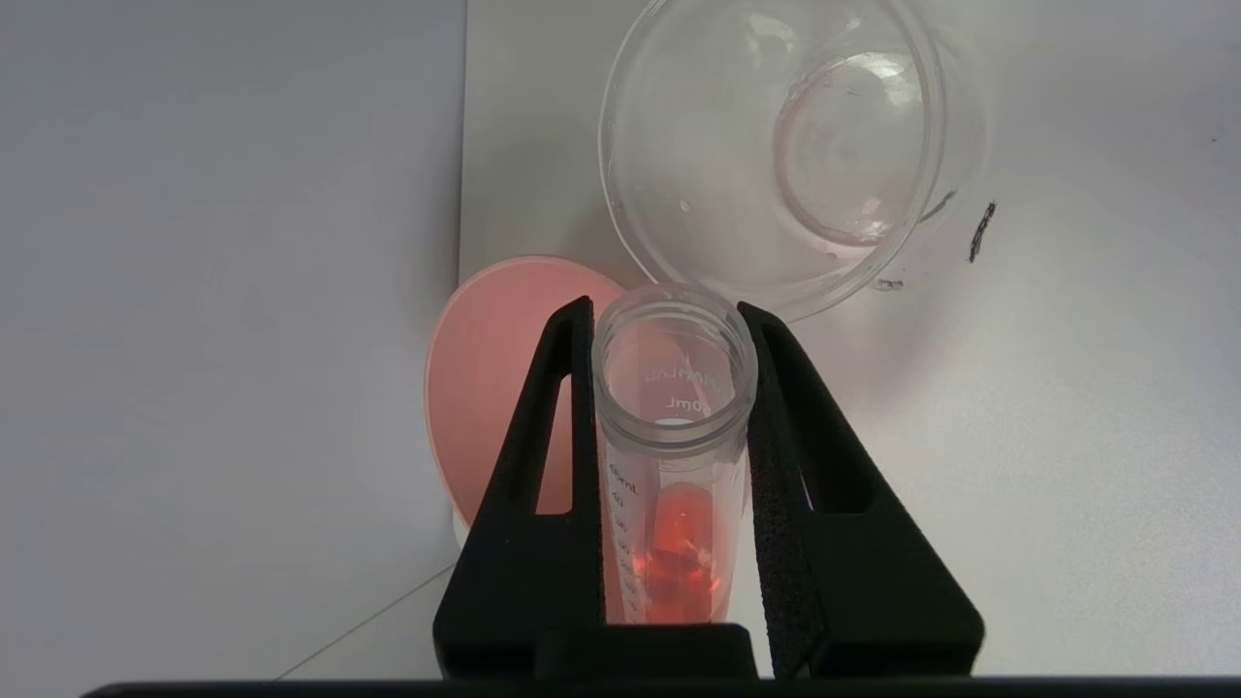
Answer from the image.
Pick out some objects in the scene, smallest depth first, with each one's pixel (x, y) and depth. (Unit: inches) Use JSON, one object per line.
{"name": "clear glass bowl", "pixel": [776, 156], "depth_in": 9.5}
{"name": "pink bowl", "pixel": [486, 336], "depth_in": 11.0}

